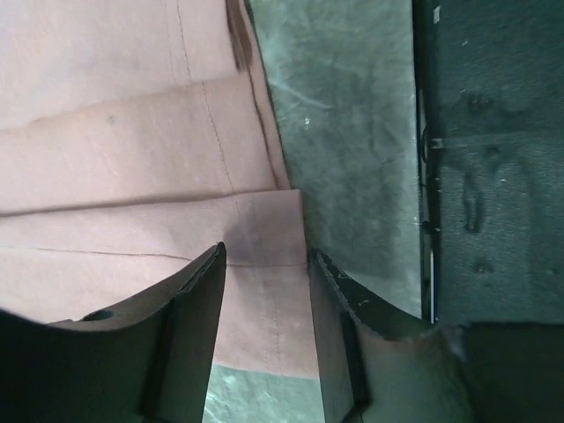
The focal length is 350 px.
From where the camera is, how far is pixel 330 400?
0.089 meters

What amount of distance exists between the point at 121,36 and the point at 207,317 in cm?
11.8

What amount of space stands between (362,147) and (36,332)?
115mm

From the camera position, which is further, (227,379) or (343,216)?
(227,379)

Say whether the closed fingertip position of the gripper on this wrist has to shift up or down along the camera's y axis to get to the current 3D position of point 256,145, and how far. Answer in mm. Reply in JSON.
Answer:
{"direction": "up", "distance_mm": 45}

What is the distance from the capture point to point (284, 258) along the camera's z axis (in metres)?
0.156

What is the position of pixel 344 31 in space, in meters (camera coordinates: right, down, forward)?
(0.022, -0.063, 0.118)

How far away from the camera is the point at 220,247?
14.3 centimetres

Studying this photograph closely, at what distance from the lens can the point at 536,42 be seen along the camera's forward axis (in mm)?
103

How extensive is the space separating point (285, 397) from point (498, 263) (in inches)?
5.05

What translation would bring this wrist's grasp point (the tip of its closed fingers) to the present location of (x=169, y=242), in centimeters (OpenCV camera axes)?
(-5.0, -0.3, 2.5)

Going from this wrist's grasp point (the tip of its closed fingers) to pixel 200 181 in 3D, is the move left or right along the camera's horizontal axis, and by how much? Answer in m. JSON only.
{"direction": "left", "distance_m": 0.030}

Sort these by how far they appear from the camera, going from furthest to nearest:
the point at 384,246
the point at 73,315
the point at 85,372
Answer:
the point at 73,315, the point at 384,246, the point at 85,372

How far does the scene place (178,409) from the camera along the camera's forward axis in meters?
0.085

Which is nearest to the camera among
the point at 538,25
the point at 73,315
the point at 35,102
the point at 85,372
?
the point at 85,372

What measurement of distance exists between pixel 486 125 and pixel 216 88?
10.0 cm

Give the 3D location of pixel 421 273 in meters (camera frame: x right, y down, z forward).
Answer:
(0.057, 0.024, 0.140)

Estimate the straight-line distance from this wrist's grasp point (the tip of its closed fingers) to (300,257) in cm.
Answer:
1.5

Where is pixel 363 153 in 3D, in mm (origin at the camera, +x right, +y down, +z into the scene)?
(31, -23, 131)

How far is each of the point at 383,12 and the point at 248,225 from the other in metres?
0.097

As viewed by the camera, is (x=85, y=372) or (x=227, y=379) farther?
(x=227, y=379)

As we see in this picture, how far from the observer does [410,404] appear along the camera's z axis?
4.3 cm

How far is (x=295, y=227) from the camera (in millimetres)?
148

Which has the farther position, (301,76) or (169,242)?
(169,242)

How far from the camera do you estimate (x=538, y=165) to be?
4.49 inches

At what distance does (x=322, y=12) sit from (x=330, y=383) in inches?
4.60

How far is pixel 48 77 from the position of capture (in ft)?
0.526
